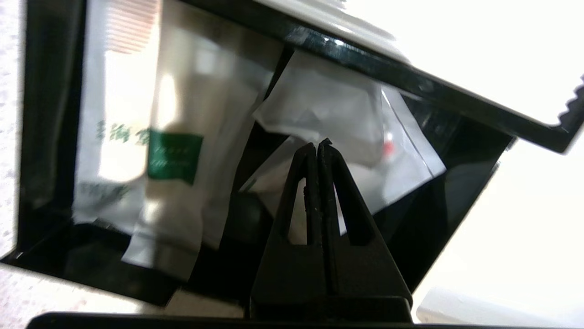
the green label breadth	24mm.
